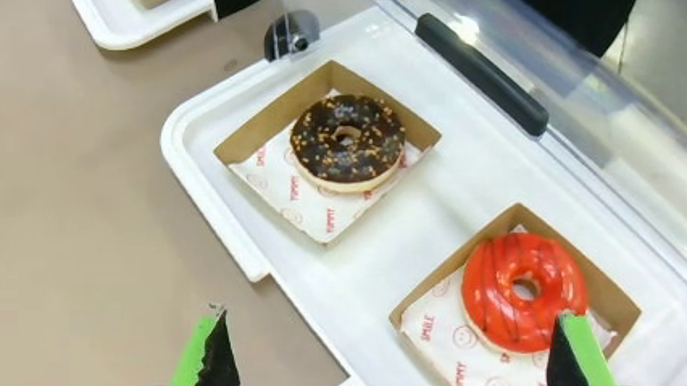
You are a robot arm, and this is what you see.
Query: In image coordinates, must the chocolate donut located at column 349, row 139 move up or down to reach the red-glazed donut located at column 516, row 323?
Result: down
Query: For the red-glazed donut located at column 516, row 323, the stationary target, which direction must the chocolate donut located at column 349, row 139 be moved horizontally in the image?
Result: right
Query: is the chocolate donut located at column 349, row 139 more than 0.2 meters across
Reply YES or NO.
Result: NO
